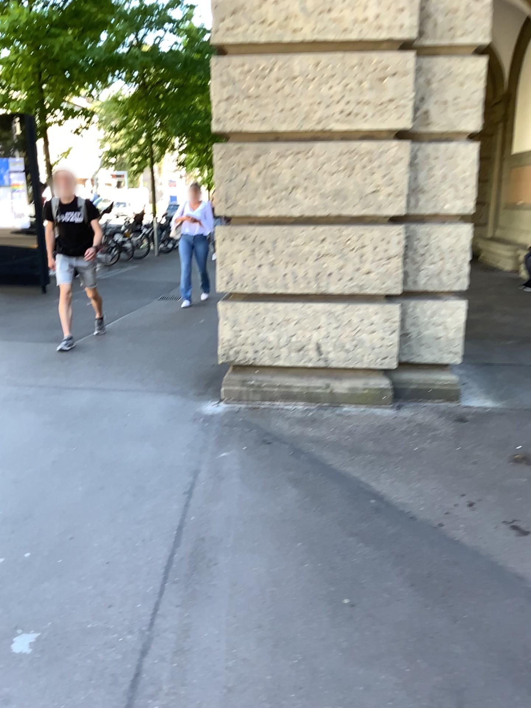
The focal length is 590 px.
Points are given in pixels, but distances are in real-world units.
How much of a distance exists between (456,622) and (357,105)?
2.92 metres

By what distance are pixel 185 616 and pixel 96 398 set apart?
97.1 inches

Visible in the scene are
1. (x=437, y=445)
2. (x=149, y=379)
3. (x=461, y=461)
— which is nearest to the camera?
(x=461, y=461)

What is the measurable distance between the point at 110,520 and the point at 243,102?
8.51 ft

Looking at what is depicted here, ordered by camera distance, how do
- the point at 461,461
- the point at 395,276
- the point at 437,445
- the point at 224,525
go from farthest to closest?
the point at 395,276
the point at 437,445
the point at 461,461
the point at 224,525

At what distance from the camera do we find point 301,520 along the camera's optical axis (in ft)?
8.74

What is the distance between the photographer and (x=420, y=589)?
2.19 m

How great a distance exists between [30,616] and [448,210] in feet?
10.9

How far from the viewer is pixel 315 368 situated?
410 cm

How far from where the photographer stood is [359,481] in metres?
3.06

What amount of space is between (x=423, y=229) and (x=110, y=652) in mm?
3103

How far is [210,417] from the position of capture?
394 centimetres

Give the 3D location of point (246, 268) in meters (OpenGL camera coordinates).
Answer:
(-0.14, 0.56, -3.93)

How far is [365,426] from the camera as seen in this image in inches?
150

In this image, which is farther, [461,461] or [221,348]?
[221,348]

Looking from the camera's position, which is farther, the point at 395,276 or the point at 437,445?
the point at 395,276

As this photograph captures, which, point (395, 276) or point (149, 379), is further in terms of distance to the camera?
point (149, 379)

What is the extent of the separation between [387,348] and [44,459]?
2.27 m

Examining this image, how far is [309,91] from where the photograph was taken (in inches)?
142

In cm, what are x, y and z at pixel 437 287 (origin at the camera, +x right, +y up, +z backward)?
(116, 44, -399)

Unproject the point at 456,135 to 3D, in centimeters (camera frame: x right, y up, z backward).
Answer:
(121, 138, -376)

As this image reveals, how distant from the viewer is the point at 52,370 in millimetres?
4902

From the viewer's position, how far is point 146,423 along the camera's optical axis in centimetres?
381
